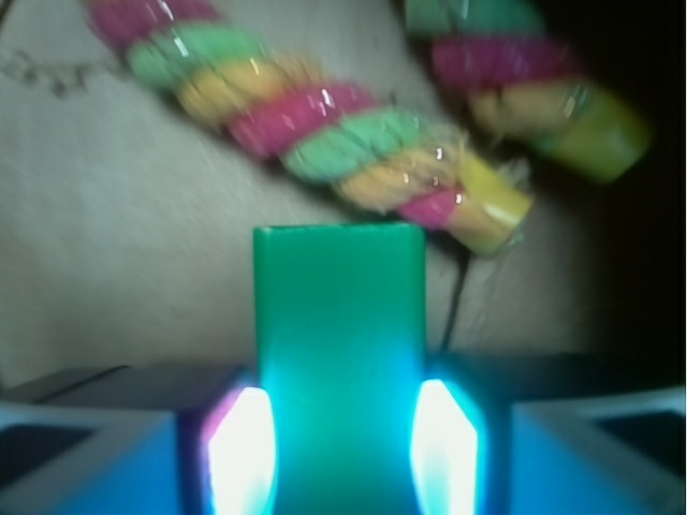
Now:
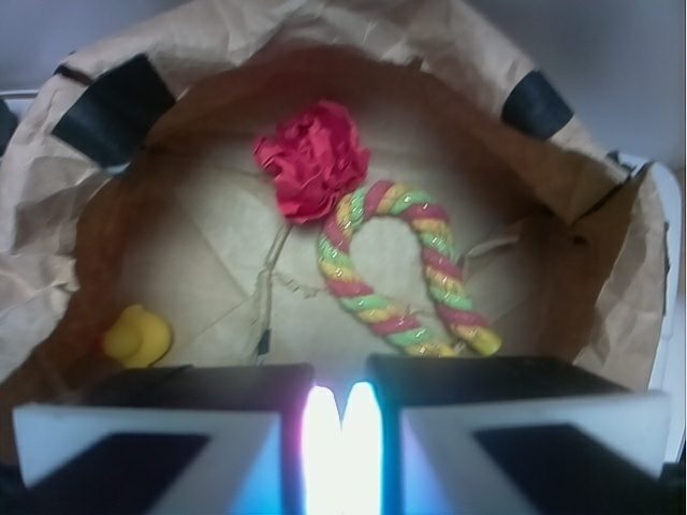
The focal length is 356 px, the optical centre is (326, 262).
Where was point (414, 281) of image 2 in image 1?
[360, 18]
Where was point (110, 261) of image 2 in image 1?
out of view
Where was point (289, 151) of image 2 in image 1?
out of view
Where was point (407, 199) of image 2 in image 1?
out of view
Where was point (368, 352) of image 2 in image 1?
[247, 229]
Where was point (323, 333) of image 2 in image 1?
[110, 188]
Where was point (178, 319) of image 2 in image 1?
out of view
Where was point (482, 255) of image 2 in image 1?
out of view
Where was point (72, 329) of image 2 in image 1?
out of view
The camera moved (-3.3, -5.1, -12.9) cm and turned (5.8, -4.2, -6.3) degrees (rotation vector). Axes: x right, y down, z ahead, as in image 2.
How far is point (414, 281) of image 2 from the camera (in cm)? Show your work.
Match in image 1: (360, 18)
Lens distortion: too large to triangulate
Depth by eye ≈ 20.1 cm
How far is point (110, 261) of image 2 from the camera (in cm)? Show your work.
Match in image 1: out of view, so can't triangulate
Depth by eye ≈ 19.7 cm
